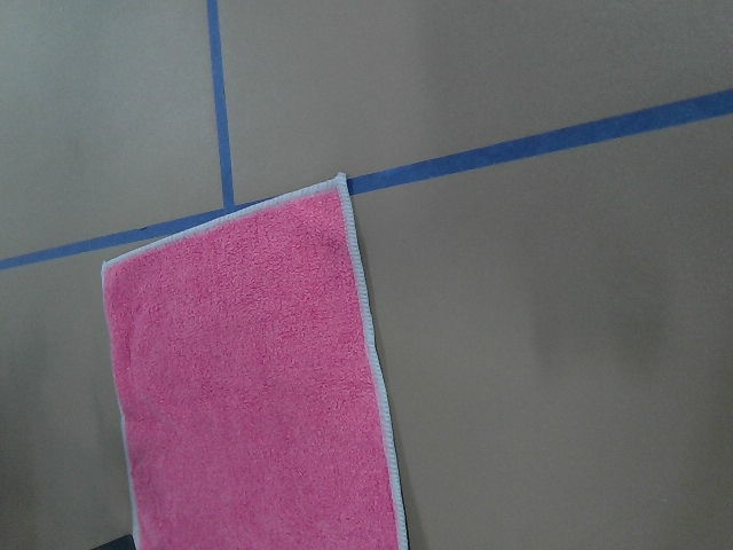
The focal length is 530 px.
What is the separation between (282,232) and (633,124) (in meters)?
0.204

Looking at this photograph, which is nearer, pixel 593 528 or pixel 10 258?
pixel 593 528

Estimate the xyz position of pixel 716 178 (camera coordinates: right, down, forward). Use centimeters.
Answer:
(14.5, -4.0, 21.9)

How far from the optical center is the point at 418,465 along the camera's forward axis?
28.8cm

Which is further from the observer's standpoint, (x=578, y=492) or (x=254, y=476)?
(x=254, y=476)

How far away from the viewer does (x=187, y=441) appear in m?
0.377

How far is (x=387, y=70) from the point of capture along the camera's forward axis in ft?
0.983

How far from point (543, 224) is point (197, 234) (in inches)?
9.39

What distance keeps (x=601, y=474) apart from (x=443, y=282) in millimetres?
117

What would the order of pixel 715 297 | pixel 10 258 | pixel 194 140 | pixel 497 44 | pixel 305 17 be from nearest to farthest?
pixel 715 297 → pixel 497 44 → pixel 305 17 → pixel 194 140 → pixel 10 258

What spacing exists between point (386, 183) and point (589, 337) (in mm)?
134

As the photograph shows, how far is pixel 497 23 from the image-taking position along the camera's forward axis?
267 mm

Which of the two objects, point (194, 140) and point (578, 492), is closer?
point (578, 492)

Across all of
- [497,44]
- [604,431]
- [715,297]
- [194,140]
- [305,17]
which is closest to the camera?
[715,297]

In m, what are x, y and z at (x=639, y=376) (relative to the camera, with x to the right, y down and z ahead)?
(0.121, 0.046, 0.233)

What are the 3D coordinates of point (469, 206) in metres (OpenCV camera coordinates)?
(0.053, -0.034, 0.274)

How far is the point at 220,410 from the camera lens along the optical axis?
0.361m

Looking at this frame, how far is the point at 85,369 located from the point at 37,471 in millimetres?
129

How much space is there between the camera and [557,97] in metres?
0.252

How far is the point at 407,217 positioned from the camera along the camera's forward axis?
11.54 inches

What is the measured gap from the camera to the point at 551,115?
0.253 meters

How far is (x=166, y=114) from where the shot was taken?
0.397 metres

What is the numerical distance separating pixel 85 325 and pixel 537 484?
0.381m
